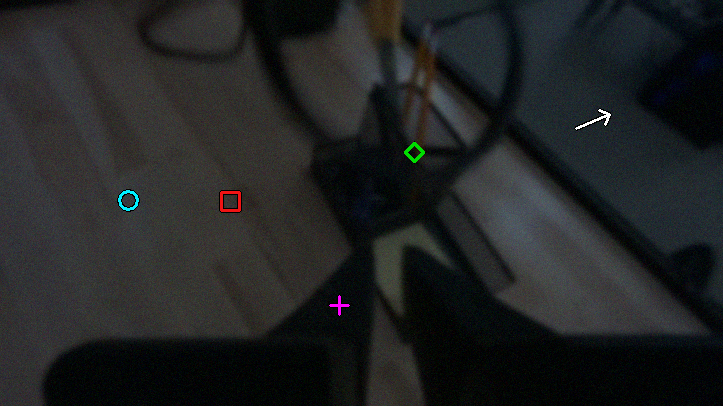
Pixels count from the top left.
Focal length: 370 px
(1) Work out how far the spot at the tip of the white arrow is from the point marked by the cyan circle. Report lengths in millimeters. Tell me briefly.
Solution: Close to 2335 millimetres.
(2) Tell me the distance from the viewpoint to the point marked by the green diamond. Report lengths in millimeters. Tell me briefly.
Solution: 319 millimetres from the camera.
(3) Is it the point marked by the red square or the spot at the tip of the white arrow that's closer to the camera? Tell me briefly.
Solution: Going with the point marked by the red square.
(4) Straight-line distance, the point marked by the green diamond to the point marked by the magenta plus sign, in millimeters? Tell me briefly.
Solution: Approximately 263 millimetres.
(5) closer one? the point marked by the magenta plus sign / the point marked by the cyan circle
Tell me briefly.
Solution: The point marked by the magenta plus sign is in front.
